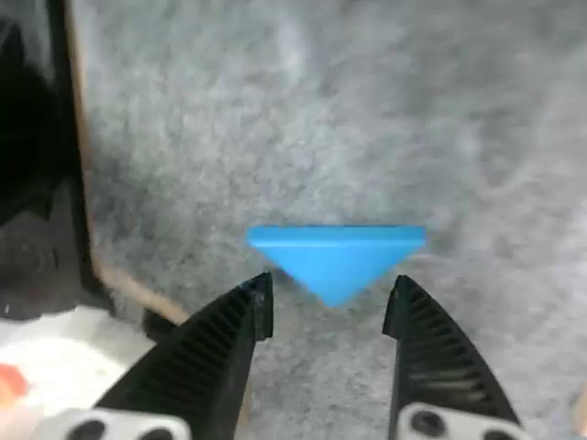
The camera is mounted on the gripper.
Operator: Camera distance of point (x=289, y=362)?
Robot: Roughly 150 mm from the viewpoint.
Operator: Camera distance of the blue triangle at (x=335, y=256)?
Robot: Roughly 122 mm from the viewpoint.
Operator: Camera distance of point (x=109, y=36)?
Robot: Roughly 99 mm from the viewpoint.
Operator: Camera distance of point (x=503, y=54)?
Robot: Roughly 97 mm from the viewpoint.
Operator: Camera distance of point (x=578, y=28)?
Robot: Roughly 94 mm from the viewpoint.
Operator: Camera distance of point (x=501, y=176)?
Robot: Roughly 112 mm from the viewpoint.
